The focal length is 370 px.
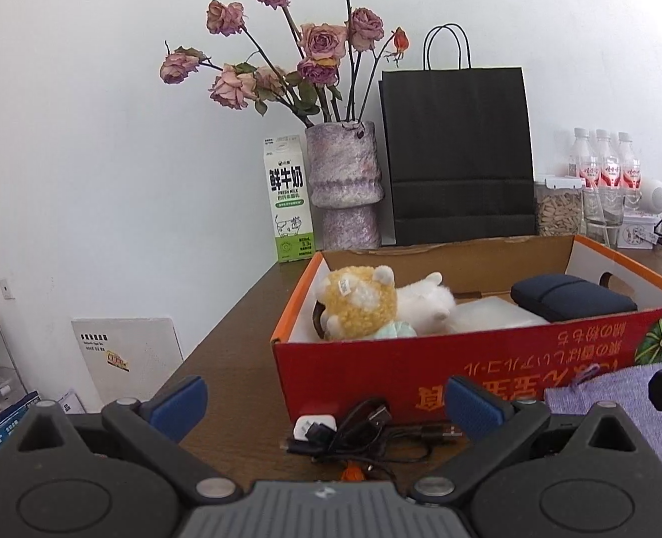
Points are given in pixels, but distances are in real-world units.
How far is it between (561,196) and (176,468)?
70.7 centimetres

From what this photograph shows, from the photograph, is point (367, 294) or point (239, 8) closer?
point (367, 294)

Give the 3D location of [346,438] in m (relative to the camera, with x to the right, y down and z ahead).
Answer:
(0.010, 0.104, 0.213)

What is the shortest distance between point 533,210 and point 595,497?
0.64 m

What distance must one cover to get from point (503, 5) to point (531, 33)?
0.08m

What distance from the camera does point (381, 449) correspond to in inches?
8.10

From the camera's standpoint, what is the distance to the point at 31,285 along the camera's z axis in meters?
0.99

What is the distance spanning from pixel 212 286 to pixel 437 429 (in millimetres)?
740

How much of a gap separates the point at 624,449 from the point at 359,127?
61.0 cm

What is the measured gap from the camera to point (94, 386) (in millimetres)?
1061

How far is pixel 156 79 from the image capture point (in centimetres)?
73.3

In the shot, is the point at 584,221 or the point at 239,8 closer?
the point at 239,8

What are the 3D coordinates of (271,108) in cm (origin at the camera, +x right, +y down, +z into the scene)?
(-12.2, -33.5, 72.4)

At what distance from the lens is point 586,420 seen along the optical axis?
74 mm

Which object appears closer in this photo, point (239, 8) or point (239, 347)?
point (239, 347)

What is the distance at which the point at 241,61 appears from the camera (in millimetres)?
698

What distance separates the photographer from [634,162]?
0.58 meters

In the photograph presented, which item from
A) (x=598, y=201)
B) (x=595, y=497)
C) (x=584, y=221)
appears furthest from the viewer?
(x=584, y=221)

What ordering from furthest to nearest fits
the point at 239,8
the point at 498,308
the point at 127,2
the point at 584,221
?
the point at 127,2 → the point at 584,221 → the point at 239,8 → the point at 498,308

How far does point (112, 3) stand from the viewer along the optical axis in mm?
674

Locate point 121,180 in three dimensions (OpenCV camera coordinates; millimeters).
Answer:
(-528, -229, 822)

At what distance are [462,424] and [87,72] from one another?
1.11 meters

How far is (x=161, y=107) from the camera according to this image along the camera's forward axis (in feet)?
2.47
